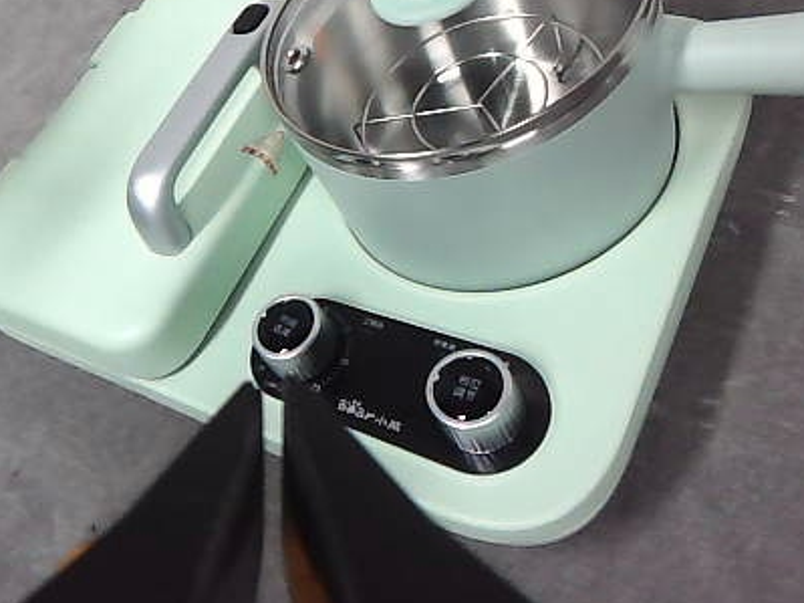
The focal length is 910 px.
How far away along the pointing direction is the steamer near column 514, row 226 from the gripper fingertips? [meters] -> 0.211
Test item: indicate whether the steamer near column 514, row 226 is located left or right of the gripper. -> right
